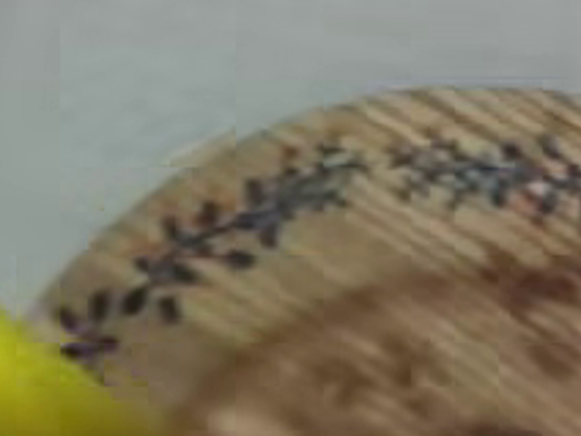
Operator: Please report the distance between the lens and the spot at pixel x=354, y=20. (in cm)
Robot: Depth: 32.6 cm.
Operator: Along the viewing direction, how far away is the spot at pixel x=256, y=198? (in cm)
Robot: 31.9 cm.
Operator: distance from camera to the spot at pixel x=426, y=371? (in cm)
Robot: Close to 30.7 cm.
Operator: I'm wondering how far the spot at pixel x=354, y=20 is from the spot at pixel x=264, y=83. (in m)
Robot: The distance is about 0.035 m.
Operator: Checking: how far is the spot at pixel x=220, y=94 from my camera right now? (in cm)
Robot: That's 33.0 cm.
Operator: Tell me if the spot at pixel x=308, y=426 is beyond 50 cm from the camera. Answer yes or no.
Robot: no
